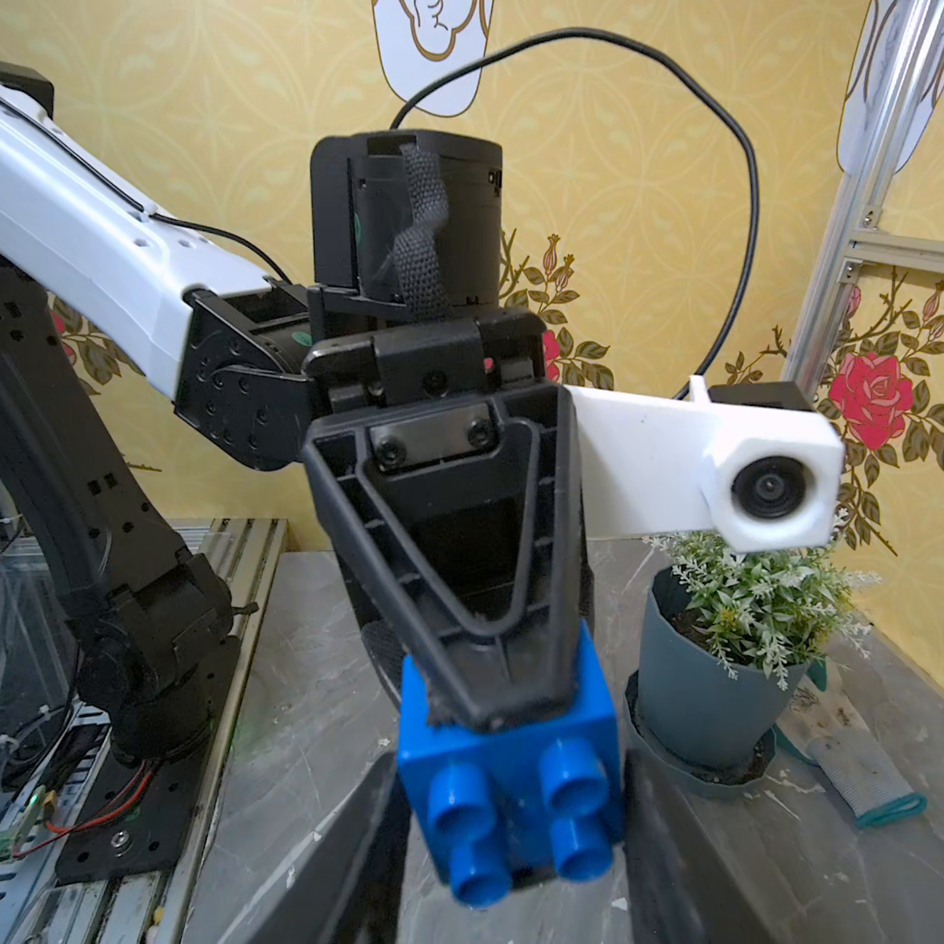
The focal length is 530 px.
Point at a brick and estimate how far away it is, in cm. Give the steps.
Location: (510, 785)
Edges: (406, 789), (619, 751)
Size in the image = √((619 − 406)² + (789 − 751)²) = 216 px
Physical size ≈ 3.3 cm
Distance from the camera = focal length × physical size ÷ size in the image = 530 × 3.3 ÷ 216 = 8.1 cm
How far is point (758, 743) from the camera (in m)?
0.445
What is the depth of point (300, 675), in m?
0.500
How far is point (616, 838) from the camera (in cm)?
8.6
